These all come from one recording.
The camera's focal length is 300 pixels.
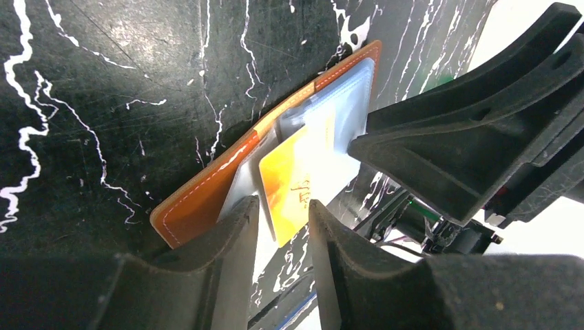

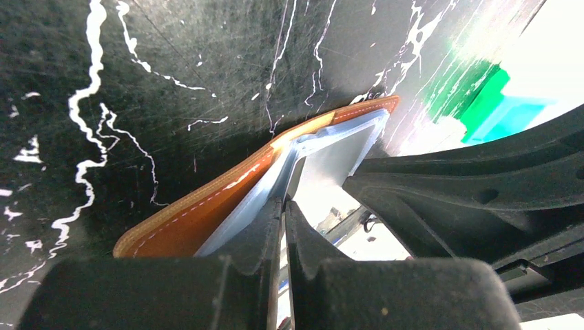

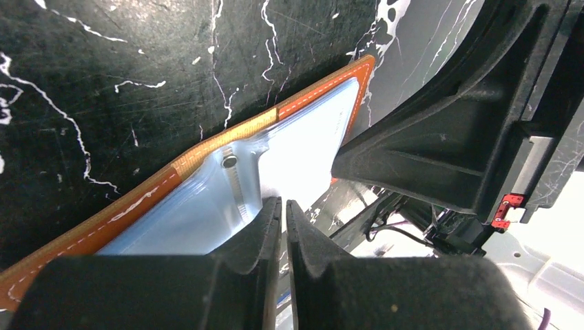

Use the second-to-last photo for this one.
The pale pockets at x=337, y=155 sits 3.8 cm from the gripper's fingertips.
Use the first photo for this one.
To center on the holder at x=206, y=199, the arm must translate left.
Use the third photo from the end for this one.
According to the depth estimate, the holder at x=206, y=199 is 13.3 cm from the camera.
